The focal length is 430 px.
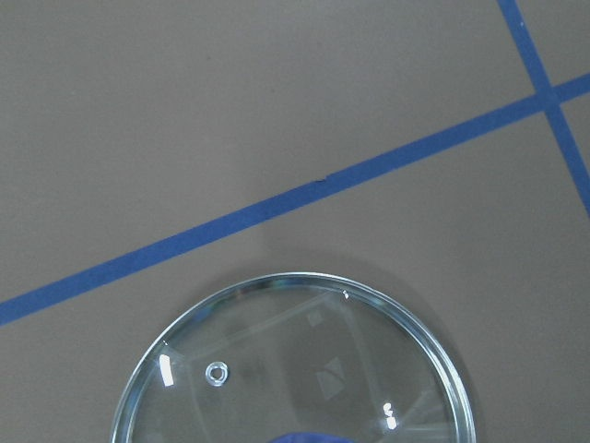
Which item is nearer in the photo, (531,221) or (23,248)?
(23,248)

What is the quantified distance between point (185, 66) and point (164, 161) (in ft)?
0.17

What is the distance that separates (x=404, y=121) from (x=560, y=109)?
0.294ft

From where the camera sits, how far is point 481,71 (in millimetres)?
234

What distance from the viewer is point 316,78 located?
22.6 cm

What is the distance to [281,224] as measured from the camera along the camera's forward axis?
0.22 metres

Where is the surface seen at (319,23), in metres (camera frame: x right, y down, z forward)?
(0.013, -0.106, 0.228)

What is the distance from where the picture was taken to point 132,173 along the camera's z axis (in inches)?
8.44

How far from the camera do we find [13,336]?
0.672 ft

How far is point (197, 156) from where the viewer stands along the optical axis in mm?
218

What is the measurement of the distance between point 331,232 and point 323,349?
0.195ft

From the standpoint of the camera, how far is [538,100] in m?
0.24

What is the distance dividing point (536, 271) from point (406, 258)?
73mm

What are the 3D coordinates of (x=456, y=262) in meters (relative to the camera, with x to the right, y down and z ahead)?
(0.086, 0.021, 0.226)

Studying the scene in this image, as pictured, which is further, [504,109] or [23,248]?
[504,109]

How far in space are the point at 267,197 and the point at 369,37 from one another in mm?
102

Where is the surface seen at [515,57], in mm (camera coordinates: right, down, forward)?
(122, -92, 237)

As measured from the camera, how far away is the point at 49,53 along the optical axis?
0.21 m

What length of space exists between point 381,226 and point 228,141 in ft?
0.30

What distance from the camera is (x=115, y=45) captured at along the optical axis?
0.713ft

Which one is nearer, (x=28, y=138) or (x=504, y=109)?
(x=28, y=138)
